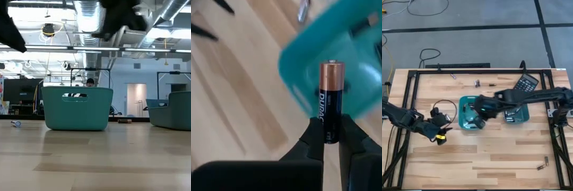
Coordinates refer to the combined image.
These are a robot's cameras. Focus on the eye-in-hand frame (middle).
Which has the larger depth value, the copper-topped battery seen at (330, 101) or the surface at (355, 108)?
The surface at (355, 108)
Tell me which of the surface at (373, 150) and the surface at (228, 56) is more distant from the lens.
The surface at (228, 56)
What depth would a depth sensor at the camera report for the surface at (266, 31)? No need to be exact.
14 in
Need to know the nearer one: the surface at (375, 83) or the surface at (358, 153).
The surface at (358, 153)
